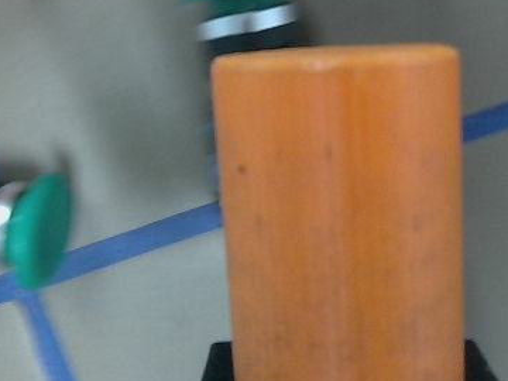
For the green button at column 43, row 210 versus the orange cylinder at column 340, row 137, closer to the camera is the orange cylinder.
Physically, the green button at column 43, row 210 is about 3.5 centimeters in length.
